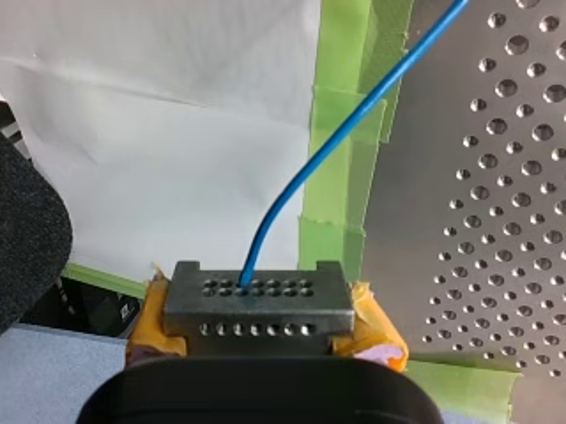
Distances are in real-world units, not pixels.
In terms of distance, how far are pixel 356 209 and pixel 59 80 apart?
0.23 m

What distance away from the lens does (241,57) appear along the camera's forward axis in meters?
0.29

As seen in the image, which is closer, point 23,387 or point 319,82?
point 319,82

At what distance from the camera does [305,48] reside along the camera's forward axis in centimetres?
27.4

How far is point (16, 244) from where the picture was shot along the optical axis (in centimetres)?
43.6

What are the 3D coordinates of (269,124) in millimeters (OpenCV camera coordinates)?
(-8, -51, 312)

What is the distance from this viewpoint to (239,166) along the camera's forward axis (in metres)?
0.34

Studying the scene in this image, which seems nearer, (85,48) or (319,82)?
(319,82)

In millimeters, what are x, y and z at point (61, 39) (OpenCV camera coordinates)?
(-147, -114, 349)

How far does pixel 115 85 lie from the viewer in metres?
0.35

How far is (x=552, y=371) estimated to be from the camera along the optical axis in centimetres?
35.5

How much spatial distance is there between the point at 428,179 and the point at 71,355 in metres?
0.34

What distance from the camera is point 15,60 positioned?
383mm

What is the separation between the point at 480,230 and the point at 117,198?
0.865ft

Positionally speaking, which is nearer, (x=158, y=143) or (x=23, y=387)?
(x=158, y=143)

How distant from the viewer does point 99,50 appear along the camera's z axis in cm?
33.9

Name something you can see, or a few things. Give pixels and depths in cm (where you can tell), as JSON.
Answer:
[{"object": "blue cable", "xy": [331, 143]}, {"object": "white sheet", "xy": [163, 133], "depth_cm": 35.3}]

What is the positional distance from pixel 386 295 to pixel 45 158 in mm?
297
